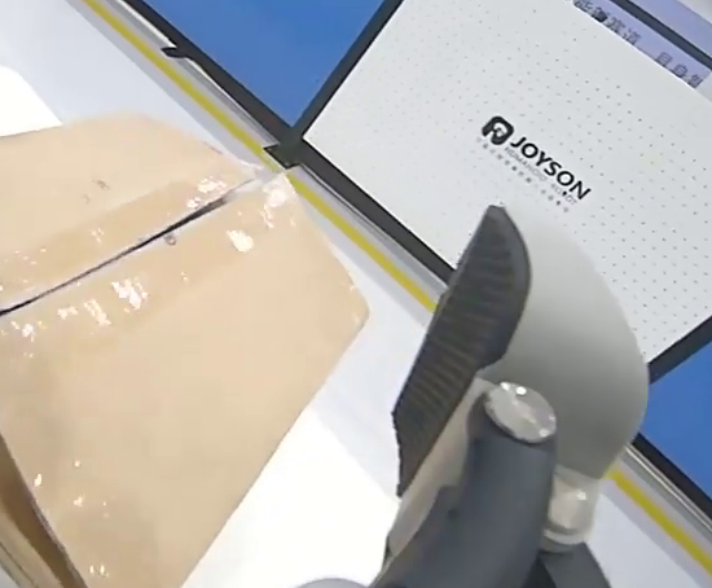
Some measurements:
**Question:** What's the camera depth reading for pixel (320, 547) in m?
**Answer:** 0.52 m

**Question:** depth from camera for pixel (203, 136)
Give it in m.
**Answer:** 2.14 m

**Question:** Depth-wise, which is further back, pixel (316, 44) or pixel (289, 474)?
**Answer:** pixel (316, 44)

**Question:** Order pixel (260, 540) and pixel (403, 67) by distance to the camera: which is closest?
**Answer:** pixel (260, 540)

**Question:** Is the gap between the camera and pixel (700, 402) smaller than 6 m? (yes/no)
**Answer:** yes

